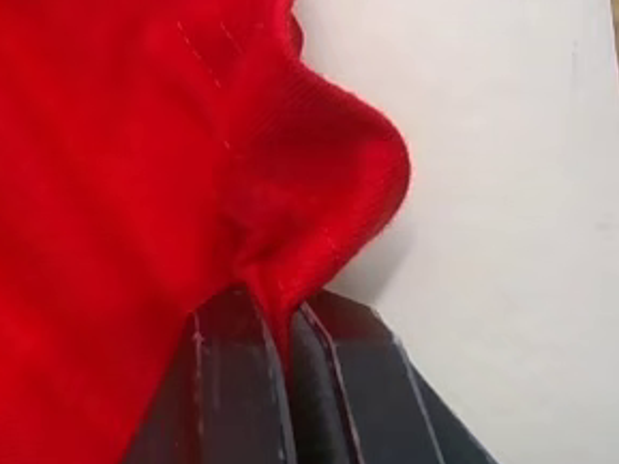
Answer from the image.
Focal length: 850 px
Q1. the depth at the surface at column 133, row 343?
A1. 3.7 in.

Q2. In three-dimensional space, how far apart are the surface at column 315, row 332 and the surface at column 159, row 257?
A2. 1.0 in.

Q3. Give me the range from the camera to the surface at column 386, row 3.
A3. 4.5 in.

